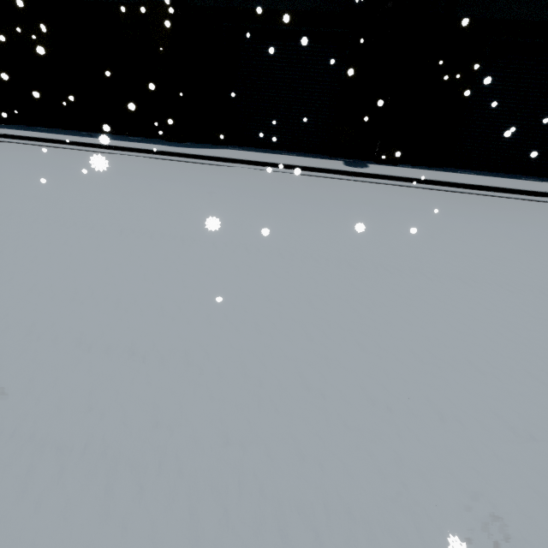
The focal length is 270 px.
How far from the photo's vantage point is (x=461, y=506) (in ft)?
6.66

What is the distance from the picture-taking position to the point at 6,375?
8.75 feet

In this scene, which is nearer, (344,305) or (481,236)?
(344,305)

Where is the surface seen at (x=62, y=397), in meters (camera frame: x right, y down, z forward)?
(-1.95, 1.14, 2.52)

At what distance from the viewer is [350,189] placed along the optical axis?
921 cm

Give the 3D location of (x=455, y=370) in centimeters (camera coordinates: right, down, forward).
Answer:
(205, 109, 310)

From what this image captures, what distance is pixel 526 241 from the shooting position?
6.43 m

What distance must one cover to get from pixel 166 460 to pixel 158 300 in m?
2.07

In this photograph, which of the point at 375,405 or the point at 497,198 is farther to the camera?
the point at 497,198

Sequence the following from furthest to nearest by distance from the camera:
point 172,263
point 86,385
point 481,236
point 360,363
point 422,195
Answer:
point 422,195 → point 481,236 → point 172,263 → point 360,363 → point 86,385

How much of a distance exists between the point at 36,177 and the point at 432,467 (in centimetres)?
1100

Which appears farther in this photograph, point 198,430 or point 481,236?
point 481,236

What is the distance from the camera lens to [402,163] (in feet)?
40.9

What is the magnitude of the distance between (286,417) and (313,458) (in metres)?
0.39

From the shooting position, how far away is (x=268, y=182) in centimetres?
924

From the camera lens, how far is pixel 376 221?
690 centimetres

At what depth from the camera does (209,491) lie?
201cm

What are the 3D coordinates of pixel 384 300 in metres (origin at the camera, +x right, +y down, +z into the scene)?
(1.67, 0.39, 4.12)

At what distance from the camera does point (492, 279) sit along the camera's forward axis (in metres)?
4.86

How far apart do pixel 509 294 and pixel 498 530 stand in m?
3.70

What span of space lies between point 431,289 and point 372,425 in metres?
2.78

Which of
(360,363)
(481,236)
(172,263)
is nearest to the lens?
(360,363)

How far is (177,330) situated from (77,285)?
1.83m
